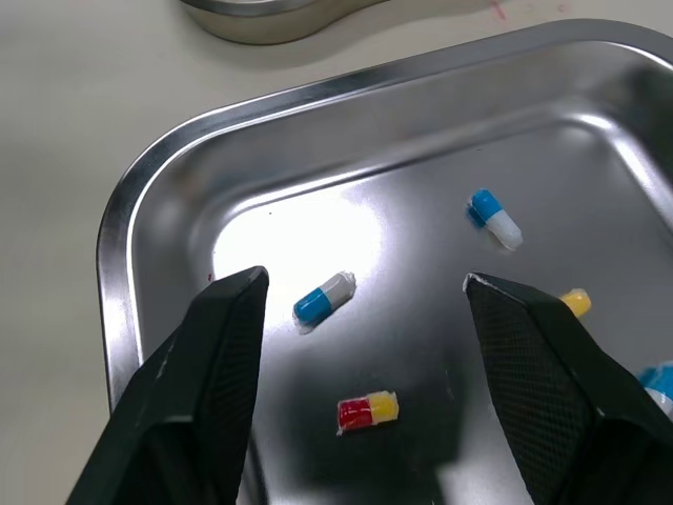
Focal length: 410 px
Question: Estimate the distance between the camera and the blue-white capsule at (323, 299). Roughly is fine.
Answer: About 13 cm.

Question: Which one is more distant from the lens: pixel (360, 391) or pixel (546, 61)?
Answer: The more distant is pixel (546, 61).

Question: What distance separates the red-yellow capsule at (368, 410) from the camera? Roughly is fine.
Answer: Looks like 12 cm.

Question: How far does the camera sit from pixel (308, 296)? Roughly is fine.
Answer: 14 cm from the camera.

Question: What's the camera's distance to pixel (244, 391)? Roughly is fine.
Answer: Looks like 8 cm.

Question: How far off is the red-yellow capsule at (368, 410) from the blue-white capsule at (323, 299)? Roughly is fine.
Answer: Roughly 4 cm in a straight line.

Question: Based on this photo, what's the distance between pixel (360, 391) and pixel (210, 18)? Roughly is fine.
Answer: About 17 cm.

